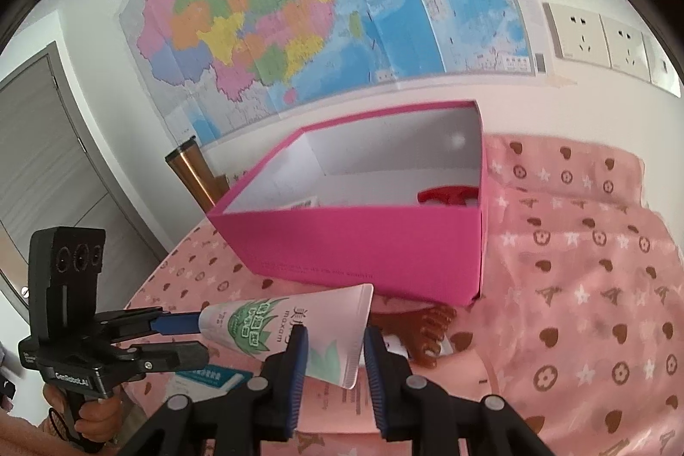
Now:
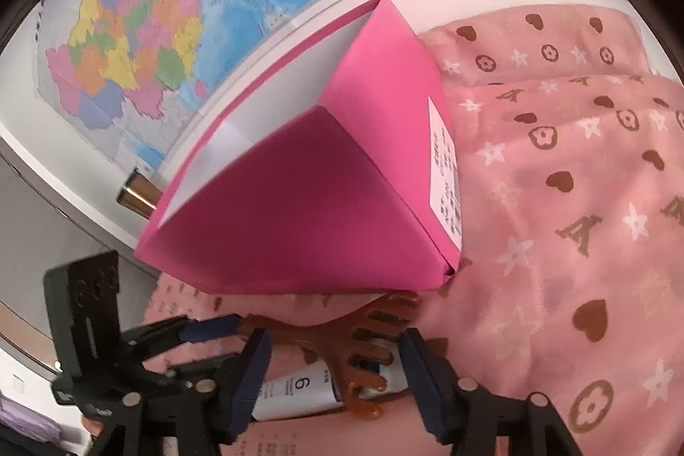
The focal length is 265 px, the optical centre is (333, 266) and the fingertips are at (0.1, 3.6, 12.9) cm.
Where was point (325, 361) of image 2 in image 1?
[398, 337]
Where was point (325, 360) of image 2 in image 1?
[399, 336]
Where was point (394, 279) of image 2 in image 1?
[437, 295]
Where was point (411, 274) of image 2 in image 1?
[452, 295]
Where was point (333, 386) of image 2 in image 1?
[405, 349]
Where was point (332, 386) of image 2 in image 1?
[405, 349]
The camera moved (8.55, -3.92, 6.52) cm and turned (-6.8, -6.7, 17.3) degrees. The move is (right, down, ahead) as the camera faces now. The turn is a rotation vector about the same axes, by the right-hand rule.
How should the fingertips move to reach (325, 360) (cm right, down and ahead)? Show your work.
In image 1: (399, 336)
Lens distortion: small
With the camera's turn undone = (399, 336) rotated by (6.8, 6.7, -17.3) degrees = (445, 278)
Disparity in x = 445 - 325 = 120 px
Pixels from centre = 445 - 333 = 112 px
Depth = (focal length · move right - pixels from centre · move ahead) / disparity = (265 · 8.55 - 112 · 6.52) / 120 = (2265.75 - 730.24) / 120 = 1535.51 / 120 = 12.8 cm
Right of the camera ≈ -0.4 cm
Down from the camera ≈ 4.7 cm
From the fingertips = (right, down, depth) - fingertips = (-0.4, 4.7, 12.8) - (0.1, 3.6, 12.9) = (-0.5, 1.1, -0.1) cm
Would closing now pinch that exact spot? maybe
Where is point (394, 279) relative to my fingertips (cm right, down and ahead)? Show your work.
In image 1: (437, 295)
Lens distortion: too large to triangulate
Estimated depth ≈ 12.5 cm
Right of the camera = (x - centre x) · depth / focal length = (394 - 333) · 12.5 / 265 = 2.9 cm
Down from the camera = (y - centre y) · depth / focal length = (279 - 266) · 12.5 / 265 = 0.6 cm
From the fingertips = (right, down, depth) - fingertips = (2.9, 0.6, 12.5) - (0.1, 3.6, 12.9) = (2.8, -3.0, -0.4) cm
Would closing now pinch that exact spot? no
